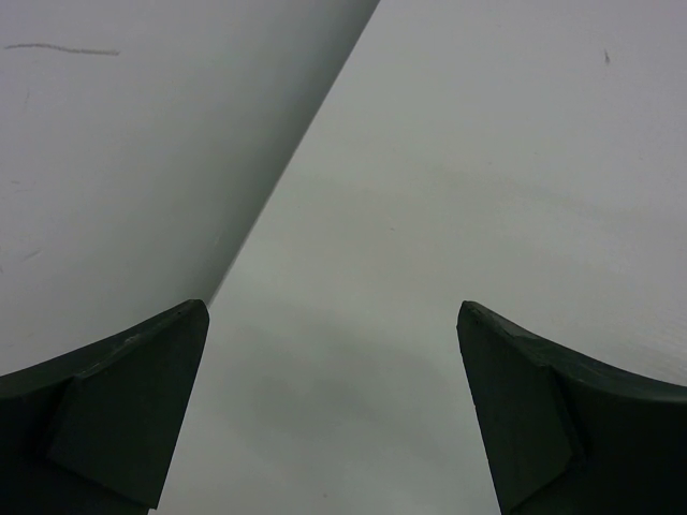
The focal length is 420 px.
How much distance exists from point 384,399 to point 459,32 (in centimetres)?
34.1

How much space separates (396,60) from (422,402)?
31.8 cm

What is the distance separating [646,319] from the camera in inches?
10.46

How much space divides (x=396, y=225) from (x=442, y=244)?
0.042 meters

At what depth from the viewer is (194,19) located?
0.362 m

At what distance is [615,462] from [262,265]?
33.8cm

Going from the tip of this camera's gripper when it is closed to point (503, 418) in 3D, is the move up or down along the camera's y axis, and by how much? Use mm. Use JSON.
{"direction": "down", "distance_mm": 24}

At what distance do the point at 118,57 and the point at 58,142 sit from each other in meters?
0.080

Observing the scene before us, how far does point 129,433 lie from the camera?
0.098 metres

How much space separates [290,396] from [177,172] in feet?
0.779

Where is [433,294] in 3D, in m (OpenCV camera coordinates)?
(0.066, 0.024, 0.318)

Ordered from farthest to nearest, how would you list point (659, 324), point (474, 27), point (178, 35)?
point (474, 27) > point (178, 35) > point (659, 324)

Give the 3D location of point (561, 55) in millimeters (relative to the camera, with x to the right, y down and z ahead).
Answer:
(182, -176, 351)

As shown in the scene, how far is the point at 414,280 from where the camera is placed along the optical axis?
327mm

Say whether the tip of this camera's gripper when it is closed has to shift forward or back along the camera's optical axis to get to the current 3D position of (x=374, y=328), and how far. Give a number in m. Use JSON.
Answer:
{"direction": "forward", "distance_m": 0.175}

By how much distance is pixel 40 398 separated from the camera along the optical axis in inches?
2.77

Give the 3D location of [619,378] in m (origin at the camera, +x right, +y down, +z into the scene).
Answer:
(0.052, 0.022, 0.079)

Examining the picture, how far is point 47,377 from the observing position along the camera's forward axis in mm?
80

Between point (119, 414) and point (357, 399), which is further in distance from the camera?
point (357, 399)

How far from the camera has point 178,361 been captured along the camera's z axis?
12.7 centimetres

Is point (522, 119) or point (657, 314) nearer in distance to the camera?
point (657, 314)

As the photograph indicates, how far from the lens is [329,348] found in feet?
1.086

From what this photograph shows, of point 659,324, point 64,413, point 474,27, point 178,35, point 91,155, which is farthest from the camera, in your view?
point 474,27

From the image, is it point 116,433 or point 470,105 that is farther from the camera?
point 470,105

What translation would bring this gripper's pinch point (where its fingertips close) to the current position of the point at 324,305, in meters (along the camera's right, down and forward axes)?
(-0.012, 0.018, 0.196)

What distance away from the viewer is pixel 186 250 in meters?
0.443

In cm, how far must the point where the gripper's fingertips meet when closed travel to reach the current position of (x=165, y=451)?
6.6
